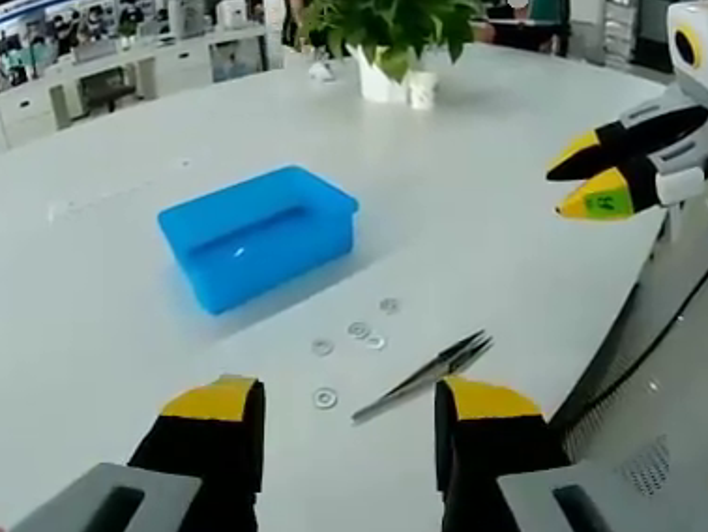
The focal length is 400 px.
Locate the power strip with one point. No power strip visible
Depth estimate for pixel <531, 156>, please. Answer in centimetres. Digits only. 55.6
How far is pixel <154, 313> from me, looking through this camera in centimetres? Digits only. 32.2
